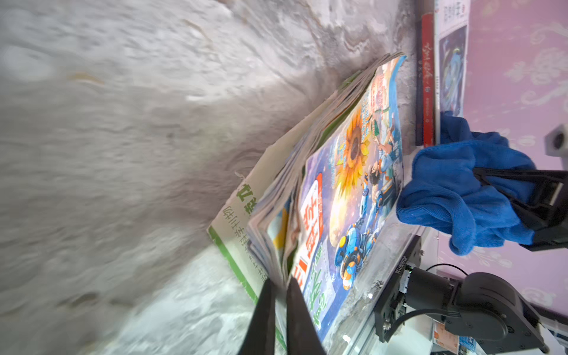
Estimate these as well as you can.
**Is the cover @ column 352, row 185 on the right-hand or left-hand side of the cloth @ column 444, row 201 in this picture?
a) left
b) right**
a)

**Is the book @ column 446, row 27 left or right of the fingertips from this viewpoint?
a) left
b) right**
b)

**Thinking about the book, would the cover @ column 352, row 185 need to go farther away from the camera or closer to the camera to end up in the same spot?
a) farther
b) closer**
a)

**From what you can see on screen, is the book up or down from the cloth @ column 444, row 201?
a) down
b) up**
b)

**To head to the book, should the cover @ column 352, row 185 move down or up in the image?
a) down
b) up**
b)

